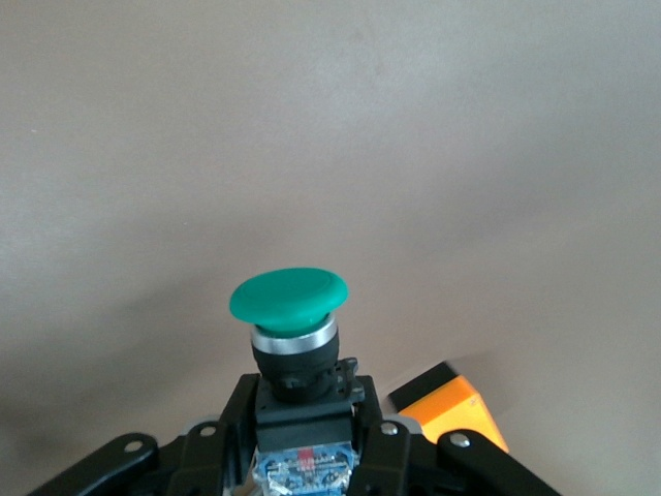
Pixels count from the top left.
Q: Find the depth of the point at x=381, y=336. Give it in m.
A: About 0.395 metres.
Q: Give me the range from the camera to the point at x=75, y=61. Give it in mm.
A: About 302 millimetres.
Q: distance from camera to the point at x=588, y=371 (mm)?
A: About 446 millimetres.
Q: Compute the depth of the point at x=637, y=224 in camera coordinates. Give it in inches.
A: About 16.3 inches.
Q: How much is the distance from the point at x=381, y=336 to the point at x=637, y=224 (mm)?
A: About 294 millimetres.
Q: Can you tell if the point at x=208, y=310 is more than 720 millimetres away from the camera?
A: No.
